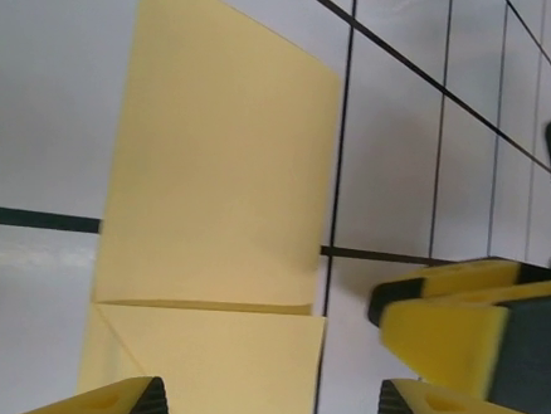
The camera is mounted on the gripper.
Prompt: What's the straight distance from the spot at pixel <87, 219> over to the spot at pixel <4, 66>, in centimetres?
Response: 4.1 cm

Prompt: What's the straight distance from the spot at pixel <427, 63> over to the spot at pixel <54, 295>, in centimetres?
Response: 23.1 cm

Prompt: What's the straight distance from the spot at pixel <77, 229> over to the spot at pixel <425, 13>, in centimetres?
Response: 22.7 cm

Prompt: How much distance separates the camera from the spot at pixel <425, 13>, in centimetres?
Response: 27.4 cm

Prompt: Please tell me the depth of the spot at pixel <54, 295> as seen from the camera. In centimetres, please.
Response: 12.1 cm

